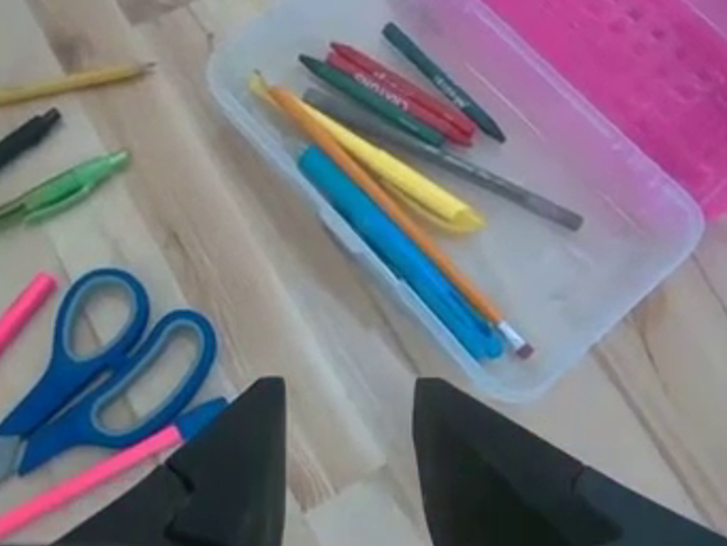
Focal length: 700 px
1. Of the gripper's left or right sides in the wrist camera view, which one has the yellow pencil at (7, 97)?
left
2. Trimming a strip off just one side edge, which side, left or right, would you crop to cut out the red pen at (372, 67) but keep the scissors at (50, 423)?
right
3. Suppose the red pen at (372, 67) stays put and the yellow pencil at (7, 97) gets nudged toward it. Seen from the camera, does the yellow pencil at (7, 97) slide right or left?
right
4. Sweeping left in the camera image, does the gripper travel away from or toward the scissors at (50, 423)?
toward
